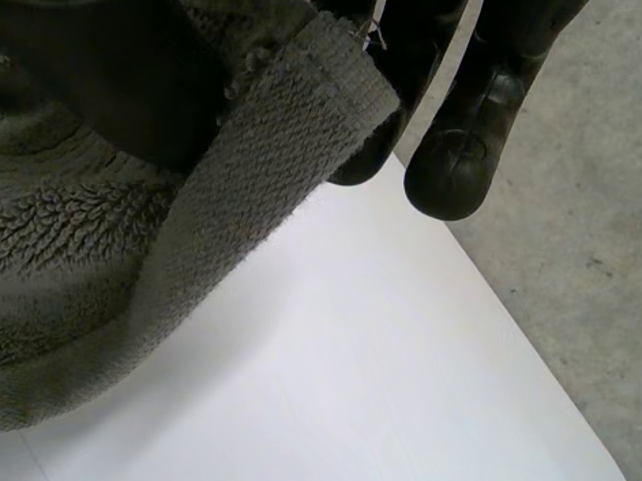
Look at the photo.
Which lies at the greater depth: the spot at x=499, y=453 or the spot at x=585, y=255?

The spot at x=585, y=255.

distance from the spot at x=499, y=453 to the spot at x=612, y=52, in centimetres?

About 39.5 cm.

How far are the spot at x=537, y=334 and the spot at x=562, y=87 from each other, in centimetres?

About 27.3 cm.

